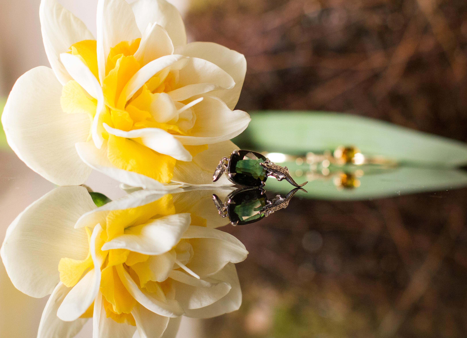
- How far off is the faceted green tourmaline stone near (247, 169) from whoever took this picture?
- 6.0 inches or so.
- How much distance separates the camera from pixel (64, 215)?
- 5.2 inches.
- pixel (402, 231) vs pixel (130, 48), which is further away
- It's pixel (402, 231).
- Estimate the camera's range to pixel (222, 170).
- Depth: 5.8 inches.
